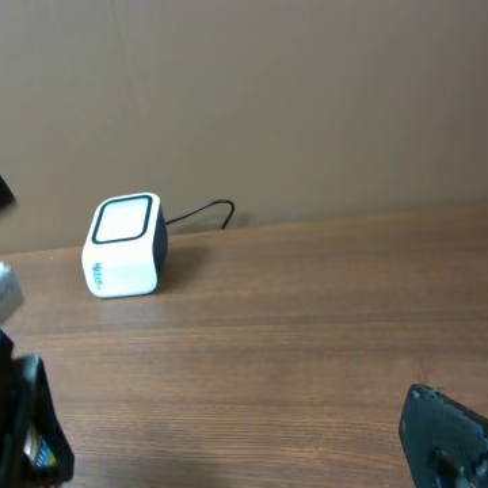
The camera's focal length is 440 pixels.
(1) Give the horizontal offset in the image from the fingertips to the white barcode scanner at [126, 241].
Solution: 77 millimeters left
